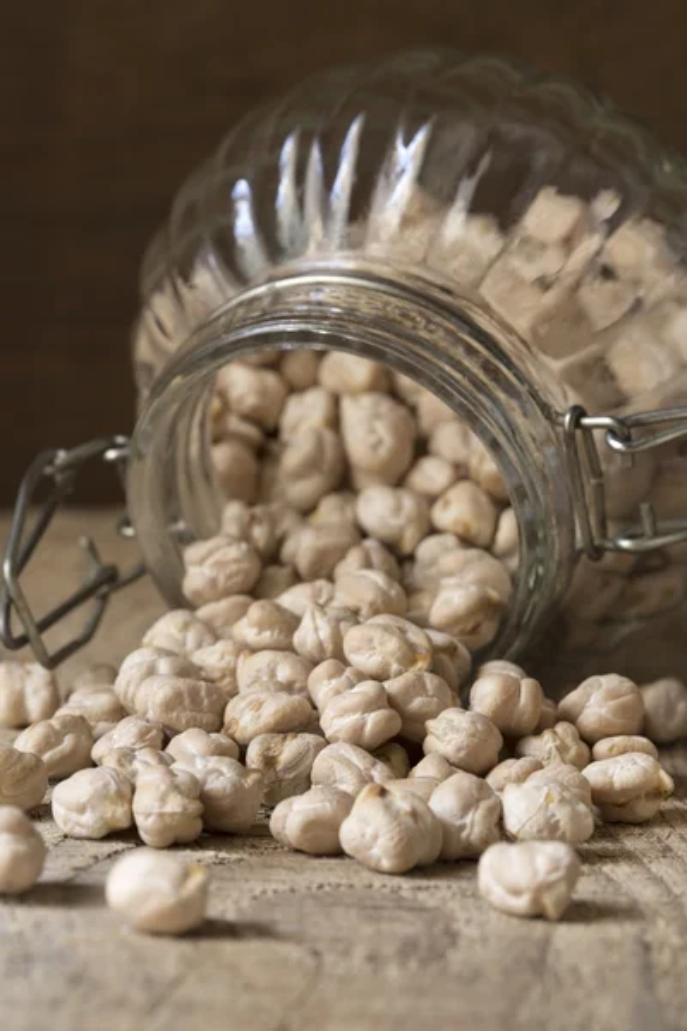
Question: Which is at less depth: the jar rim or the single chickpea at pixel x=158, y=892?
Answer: single chickpea

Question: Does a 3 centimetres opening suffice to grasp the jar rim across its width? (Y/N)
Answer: N.

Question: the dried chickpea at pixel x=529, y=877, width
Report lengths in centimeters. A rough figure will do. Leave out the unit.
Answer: 1

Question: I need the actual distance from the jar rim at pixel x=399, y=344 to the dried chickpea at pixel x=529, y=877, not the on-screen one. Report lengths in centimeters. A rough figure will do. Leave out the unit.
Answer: 8

